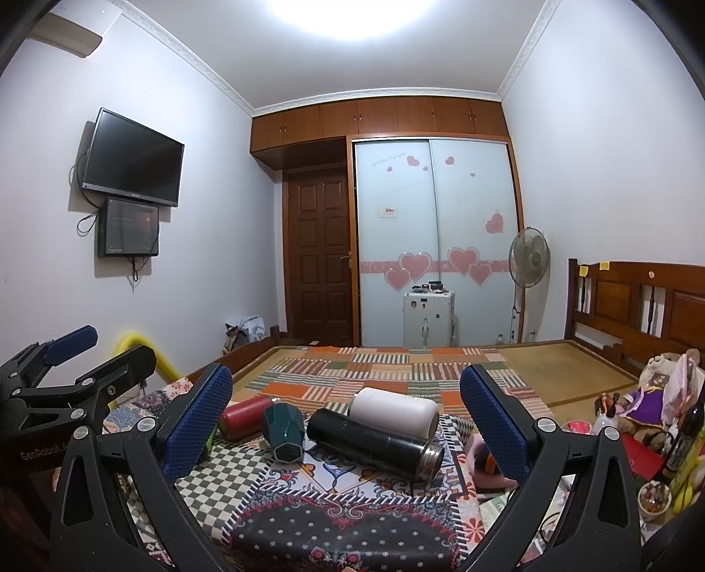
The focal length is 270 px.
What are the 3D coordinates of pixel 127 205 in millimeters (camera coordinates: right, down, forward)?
(-1131, -451, 1026)

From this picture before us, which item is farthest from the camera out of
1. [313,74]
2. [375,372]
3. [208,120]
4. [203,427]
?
[313,74]

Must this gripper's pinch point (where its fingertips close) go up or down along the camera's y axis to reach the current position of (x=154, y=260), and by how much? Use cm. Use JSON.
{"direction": "up", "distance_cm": 22.5}

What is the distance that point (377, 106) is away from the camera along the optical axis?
2.15 m

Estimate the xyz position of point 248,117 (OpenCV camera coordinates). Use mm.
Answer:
(-1002, -1819, 2281)

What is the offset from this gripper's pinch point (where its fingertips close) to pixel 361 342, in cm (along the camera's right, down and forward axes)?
(14.7, 41.7, 231.0)

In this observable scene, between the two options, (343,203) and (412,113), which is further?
(343,203)

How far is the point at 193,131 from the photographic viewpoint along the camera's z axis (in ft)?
5.03

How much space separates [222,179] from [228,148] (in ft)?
1.12

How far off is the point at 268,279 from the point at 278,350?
1529 millimetres

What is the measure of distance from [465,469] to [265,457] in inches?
12.03

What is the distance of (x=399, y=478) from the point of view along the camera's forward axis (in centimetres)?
30.9

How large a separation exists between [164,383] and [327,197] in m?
2.49

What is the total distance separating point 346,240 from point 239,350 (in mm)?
2007

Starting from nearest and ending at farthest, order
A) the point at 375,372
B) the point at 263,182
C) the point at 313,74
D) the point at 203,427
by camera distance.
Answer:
the point at 203,427
the point at 375,372
the point at 313,74
the point at 263,182

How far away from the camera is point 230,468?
32.5 centimetres

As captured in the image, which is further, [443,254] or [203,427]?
[443,254]

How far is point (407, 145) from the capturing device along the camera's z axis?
2.18 m

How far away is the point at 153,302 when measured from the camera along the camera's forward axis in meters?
1.33

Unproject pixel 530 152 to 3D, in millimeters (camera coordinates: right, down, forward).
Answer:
(1526, -1146, 1628)

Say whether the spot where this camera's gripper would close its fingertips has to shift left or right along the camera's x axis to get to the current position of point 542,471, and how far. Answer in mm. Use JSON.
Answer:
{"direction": "right", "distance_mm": 51}

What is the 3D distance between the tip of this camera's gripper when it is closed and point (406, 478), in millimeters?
278

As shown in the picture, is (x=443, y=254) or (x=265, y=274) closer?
(x=443, y=254)

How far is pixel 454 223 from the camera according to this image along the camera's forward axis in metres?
2.18

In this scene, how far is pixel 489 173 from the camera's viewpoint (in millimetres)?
2047

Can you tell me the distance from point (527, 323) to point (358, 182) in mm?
1940

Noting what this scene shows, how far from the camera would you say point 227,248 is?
2.16 meters
